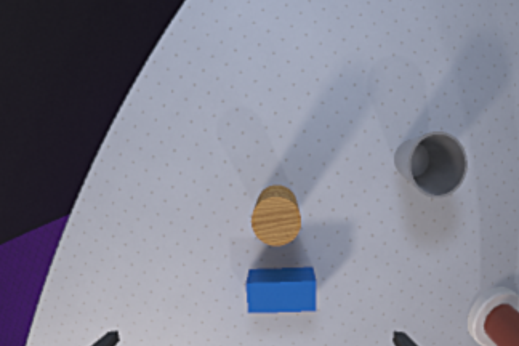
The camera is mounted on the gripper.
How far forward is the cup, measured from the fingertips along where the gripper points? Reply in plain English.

30.1 cm more.

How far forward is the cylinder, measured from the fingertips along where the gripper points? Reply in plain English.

23.2 cm more.

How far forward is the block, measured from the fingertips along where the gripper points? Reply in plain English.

27.5 cm more.

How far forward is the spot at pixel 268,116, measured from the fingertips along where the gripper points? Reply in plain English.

31.5 cm more.

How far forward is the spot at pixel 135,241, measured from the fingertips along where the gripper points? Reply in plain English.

32.1 cm more.

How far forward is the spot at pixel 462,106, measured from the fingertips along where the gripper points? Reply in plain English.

31.3 cm more.

